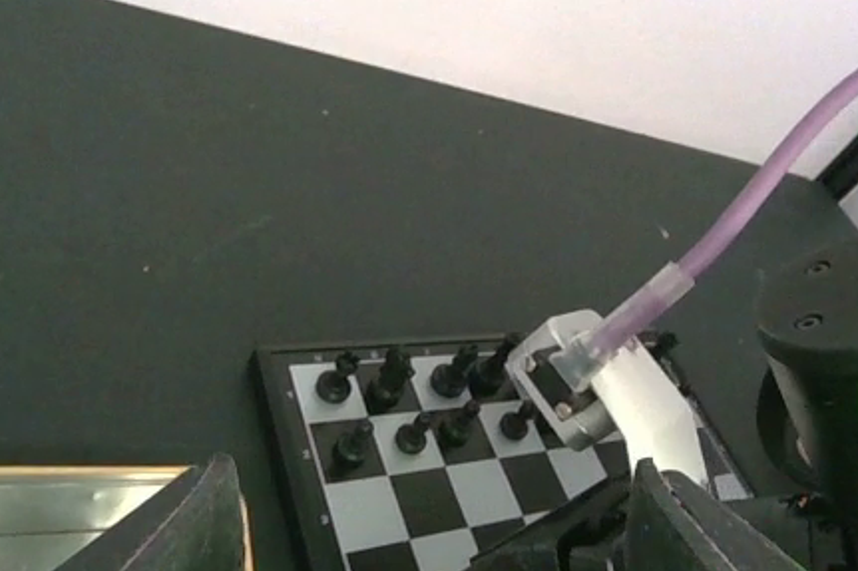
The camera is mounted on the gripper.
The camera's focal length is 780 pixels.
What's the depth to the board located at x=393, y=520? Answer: 348 millimetres
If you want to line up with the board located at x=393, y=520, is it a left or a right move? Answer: left
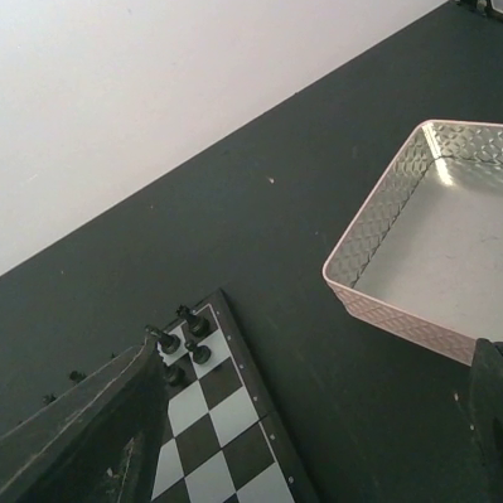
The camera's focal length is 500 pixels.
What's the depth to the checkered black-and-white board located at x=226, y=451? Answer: 336 millimetres
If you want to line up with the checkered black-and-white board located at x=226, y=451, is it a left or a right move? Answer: left
